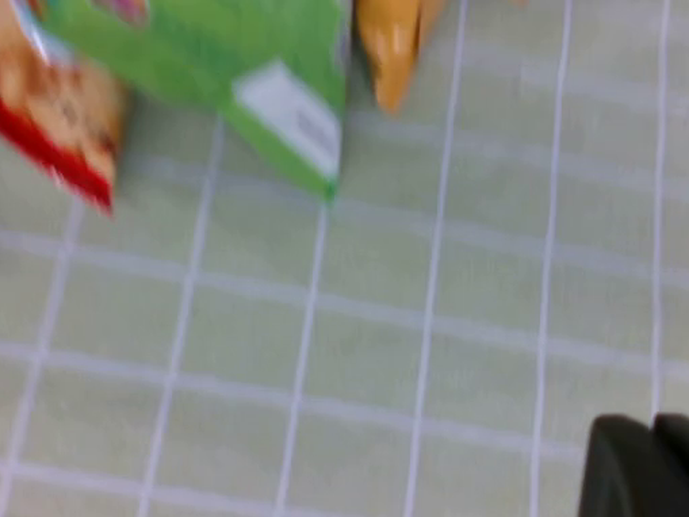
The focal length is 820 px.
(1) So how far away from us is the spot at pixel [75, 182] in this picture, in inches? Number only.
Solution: 11.4
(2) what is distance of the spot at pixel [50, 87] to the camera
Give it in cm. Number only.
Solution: 27.8
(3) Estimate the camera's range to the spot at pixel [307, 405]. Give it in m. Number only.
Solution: 0.307
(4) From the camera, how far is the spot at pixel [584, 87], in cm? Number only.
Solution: 36.8
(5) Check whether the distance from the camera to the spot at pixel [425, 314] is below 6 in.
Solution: no
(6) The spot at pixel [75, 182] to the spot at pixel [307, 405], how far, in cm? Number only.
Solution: 11.7
